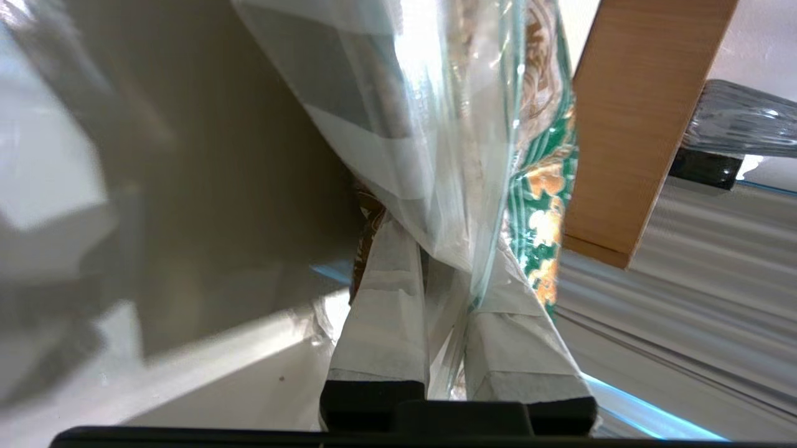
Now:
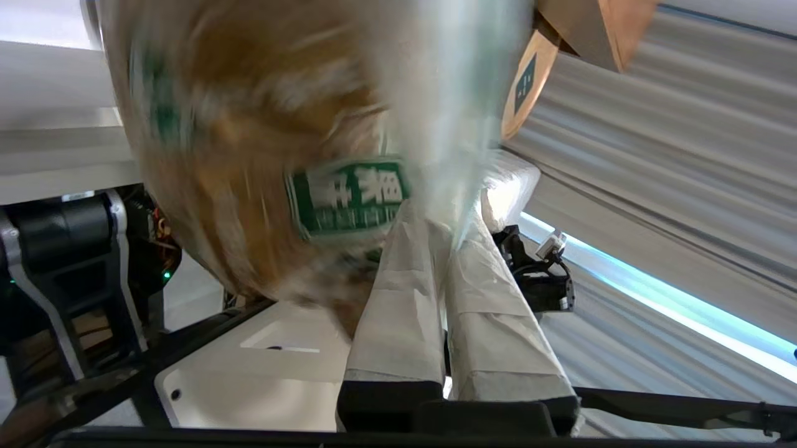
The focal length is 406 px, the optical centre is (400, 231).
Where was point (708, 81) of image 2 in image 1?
[699, 223]
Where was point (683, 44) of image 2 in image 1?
[668, 191]
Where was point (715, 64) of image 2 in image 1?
[702, 208]
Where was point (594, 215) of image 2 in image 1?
[613, 354]
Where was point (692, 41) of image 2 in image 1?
[676, 188]
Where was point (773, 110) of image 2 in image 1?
[768, 250]
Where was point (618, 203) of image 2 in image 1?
[635, 341]
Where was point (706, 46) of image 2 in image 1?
[689, 192]
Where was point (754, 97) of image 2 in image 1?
[747, 238]
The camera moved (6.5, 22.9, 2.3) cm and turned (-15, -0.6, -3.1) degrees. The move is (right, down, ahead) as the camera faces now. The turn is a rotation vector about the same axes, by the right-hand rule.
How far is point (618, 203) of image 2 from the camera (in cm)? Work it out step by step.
Same point in image 1: (635, 341)
Lens distortion: small
Corrected for the turn = (635, 341) rotated by (15, 0.6, 3.1) degrees = (628, 245)
Disparity in y = 245 - 203 = 42 px
Pixels from centre = 245 - 231 = 14 px
Depth = (focal length × move down - pixels from centre × move ahead) / disparity = (406 × 22.9 - 14 × 2.3) / 42 = (9297.4 - 32.2) / 42 = 9265.2 / 42 = 220.6 cm
